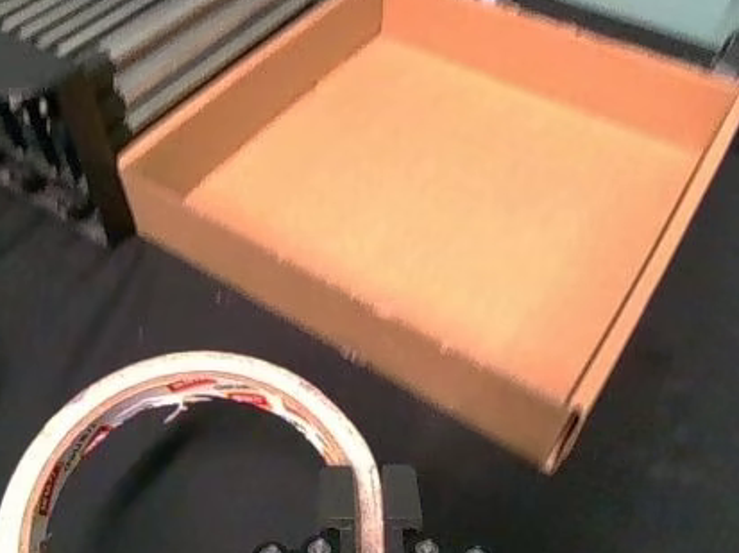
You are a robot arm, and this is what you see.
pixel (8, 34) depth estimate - 0.250 metres
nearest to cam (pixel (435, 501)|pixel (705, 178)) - Pixel (435, 501)
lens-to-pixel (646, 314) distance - 0.283 metres
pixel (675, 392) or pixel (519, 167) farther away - Pixel (519, 167)
